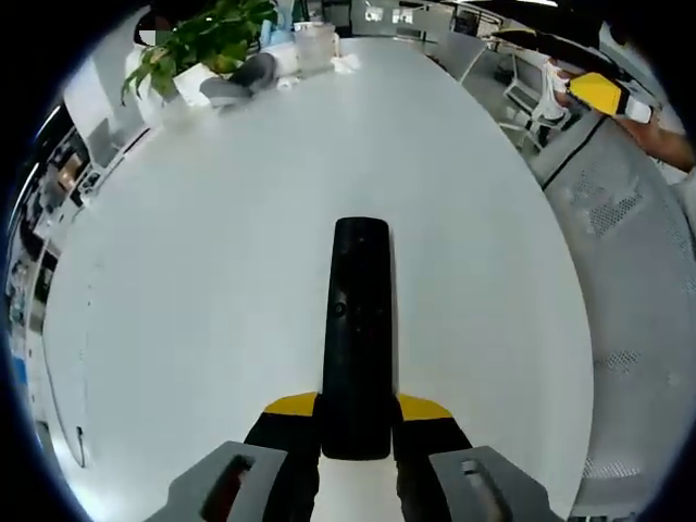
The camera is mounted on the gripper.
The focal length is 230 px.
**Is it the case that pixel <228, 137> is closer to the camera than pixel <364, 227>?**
Nope.

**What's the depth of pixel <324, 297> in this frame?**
Around 14.6 cm.

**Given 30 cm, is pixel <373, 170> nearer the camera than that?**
Yep.

